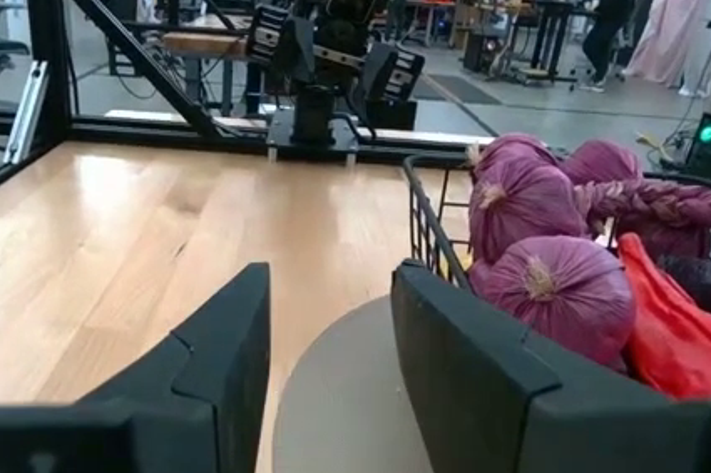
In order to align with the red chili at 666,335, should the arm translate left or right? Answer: I'm going with right.
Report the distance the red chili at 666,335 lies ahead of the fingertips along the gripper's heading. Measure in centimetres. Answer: The red chili at 666,335: 6.2 centimetres.
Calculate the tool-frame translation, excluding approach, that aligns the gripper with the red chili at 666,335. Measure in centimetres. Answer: The gripper should go 12.0 centimetres to the right and 5.4 centimetres down.
